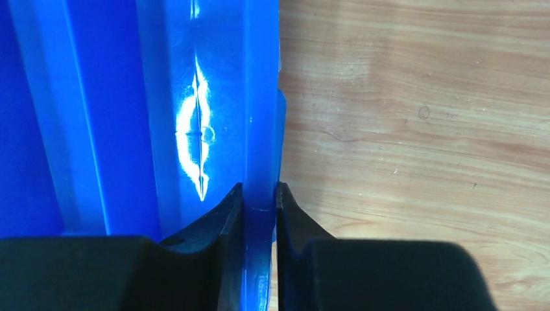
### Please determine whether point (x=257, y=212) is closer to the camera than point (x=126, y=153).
yes

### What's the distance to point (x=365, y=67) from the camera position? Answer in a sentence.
The camera's distance to point (x=365, y=67) comes out to 0.174 m.

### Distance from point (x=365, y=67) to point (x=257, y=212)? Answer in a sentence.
The estimated distance from point (x=365, y=67) to point (x=257, y=212) is 0.116 m.

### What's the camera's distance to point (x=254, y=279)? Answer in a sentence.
Point (x=254, y=279) appears at a camera distance of 0.127 m.

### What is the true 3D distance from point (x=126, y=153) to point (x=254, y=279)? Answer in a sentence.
A straight line from point (x=126, y=153) to point (x=254, y=279) would be 0.120 m long.

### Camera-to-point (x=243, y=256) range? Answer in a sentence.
From the look of it, point (x=243, y=256) is 0.125 m from the camera.

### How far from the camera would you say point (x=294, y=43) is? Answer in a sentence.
The distance between the lens and point (x=294, y=43) is 0.173 m.

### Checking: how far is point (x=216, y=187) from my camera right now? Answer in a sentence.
Relative to the camera, point (x=216, y=187) sits at a depth of 0.205 m.

